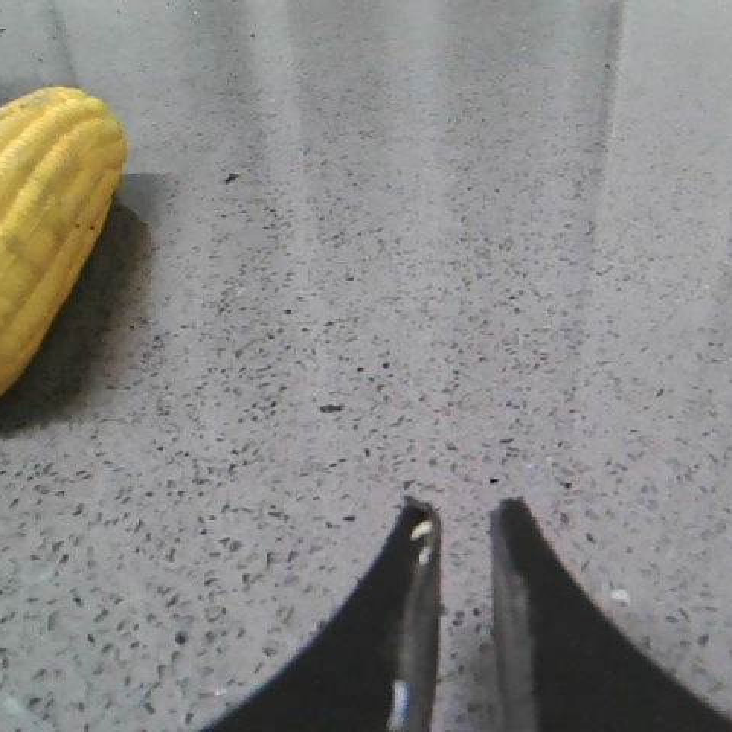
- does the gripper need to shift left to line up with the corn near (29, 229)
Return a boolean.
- True
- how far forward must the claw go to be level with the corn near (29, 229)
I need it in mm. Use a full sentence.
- Along the tool axis, the corn near (29, 229) sits beyond the tool tip by 100 millimetres.
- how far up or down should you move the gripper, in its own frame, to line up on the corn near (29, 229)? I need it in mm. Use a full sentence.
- For the arm to point straight at the corn near (29, 229), its up/down shift in the gripper frame is 31 millimetres up.
